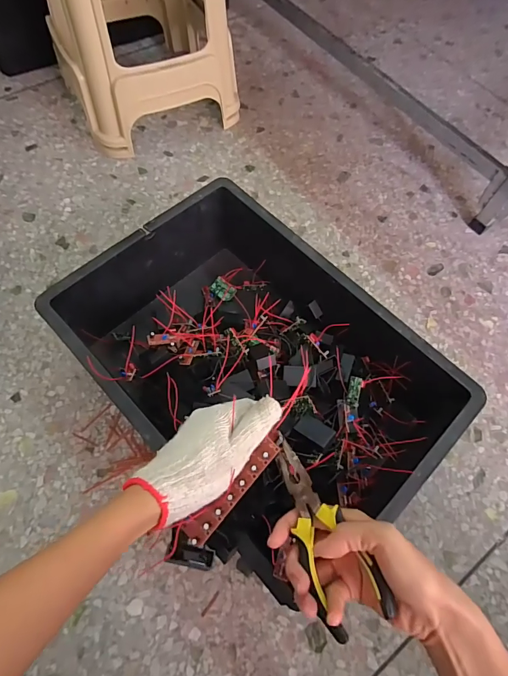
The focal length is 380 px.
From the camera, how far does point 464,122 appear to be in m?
1.02

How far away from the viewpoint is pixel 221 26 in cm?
78.8

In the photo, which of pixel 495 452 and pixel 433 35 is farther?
pixel 433 35

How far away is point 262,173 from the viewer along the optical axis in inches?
35.09

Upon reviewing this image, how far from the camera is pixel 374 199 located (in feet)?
2.87

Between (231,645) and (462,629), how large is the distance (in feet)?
1.18

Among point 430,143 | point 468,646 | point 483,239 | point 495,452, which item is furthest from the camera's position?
point 430,143

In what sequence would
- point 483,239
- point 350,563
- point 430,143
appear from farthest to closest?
point 430,143, point 483,239, point 350,563

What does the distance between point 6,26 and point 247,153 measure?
66.2cm

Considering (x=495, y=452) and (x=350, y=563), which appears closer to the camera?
(x=350, y=563)

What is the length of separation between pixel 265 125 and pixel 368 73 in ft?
0.88

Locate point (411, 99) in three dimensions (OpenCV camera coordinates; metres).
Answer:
(0.333, -0.505, 0.811)

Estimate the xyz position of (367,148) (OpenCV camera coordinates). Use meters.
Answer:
(0.282, -0.471, 0.947)

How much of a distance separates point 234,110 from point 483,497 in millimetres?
973

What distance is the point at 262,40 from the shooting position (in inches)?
44.58

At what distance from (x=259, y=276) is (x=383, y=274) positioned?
0.843 ft

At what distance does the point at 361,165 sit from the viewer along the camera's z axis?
3.007 feet

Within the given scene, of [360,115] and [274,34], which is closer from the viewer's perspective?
[360,115]

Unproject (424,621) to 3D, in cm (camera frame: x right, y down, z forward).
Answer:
(12.7, 21.2, 28.5)

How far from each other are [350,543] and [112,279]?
1.593 ft

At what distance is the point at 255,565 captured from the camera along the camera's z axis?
401mm

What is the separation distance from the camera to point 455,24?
1.20 m

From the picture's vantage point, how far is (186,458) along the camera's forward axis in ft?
1.03
